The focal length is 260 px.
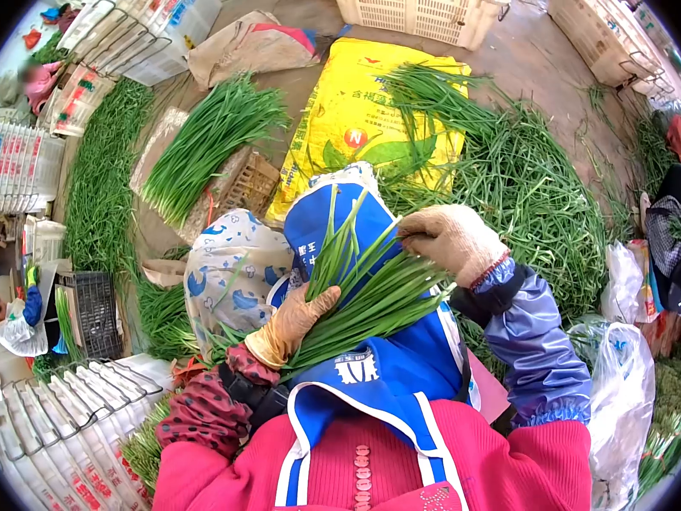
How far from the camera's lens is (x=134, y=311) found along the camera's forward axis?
3.117 feet

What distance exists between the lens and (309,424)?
0.597ft

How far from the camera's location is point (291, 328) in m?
0.32

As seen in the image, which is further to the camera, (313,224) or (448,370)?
(313,224)

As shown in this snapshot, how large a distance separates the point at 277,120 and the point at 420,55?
631 mm

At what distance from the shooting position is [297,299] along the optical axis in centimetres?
34.8

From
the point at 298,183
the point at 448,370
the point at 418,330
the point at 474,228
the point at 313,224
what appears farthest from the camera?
the point at 298,183

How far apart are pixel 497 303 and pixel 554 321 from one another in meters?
0.08

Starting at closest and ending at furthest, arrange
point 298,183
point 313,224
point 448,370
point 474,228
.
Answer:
point 474,228
point 448,370
point 313,224
point 298,183

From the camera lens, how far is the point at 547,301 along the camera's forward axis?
236 mm

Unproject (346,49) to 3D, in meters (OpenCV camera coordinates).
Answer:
(0.023, -0.801, 0.783)

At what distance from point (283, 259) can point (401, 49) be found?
3.012 ft

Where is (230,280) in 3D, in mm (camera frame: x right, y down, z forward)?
(-185, 41, 410)

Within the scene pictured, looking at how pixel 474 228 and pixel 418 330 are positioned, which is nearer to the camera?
pixel 474 228

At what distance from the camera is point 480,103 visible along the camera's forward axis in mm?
747

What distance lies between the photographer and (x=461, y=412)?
0.22 meters

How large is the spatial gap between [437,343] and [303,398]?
9.40 inches

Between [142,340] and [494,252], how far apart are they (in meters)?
1.39

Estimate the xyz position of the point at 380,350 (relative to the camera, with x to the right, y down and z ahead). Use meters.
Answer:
(0.049, 0.116, 0.303)

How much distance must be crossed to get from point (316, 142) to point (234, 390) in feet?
2.54

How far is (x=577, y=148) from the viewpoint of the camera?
2.318 ft

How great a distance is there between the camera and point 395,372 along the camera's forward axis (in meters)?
0.29

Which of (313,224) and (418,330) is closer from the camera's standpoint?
(418,330)
